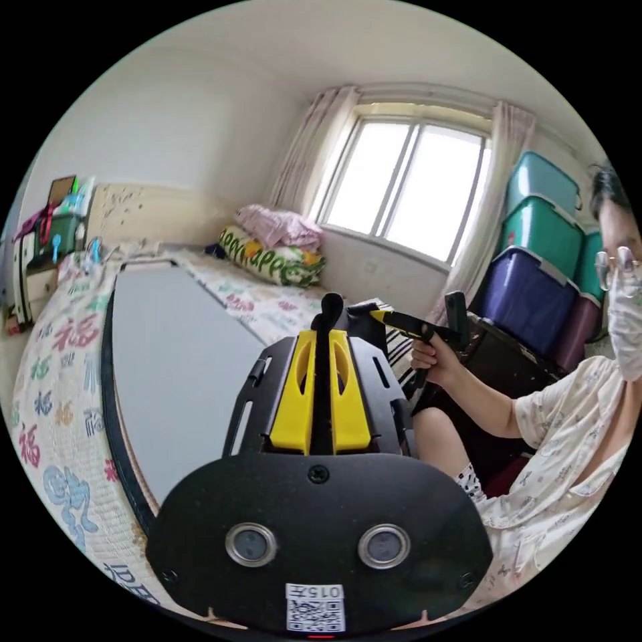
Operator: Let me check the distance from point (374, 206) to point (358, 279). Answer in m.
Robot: 0.978 m
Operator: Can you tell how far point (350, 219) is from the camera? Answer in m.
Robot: 2.181 m
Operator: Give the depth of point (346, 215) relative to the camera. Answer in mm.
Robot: 2194 mm
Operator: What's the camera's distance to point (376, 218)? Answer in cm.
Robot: 195.9 cm
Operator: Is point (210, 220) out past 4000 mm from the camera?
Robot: no
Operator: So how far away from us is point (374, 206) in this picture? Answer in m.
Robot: 1.964 m
